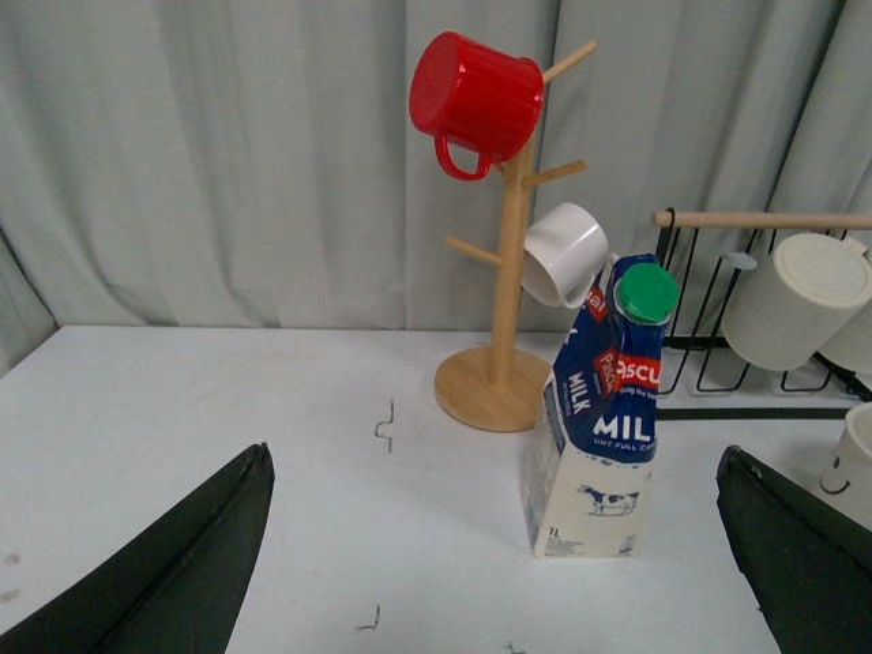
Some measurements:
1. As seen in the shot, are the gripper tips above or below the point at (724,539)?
Above
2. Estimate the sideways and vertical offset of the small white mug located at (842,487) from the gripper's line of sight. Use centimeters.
Right by 27.1 cm, down by 20.7 cm
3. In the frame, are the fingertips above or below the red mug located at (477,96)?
Below
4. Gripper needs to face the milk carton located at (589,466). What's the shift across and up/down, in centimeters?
Right by 7.8 cm, down by 15.0 cm
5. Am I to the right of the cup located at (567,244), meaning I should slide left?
No
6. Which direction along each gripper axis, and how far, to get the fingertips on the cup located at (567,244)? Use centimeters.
Right by 10.2 cm, down by 9.3 cm, forward by 35.6 cm
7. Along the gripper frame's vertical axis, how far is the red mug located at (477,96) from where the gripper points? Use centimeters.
Up by 2.9 cm
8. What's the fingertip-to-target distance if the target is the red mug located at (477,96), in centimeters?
29.3 cm
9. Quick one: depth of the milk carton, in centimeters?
30.9 cm
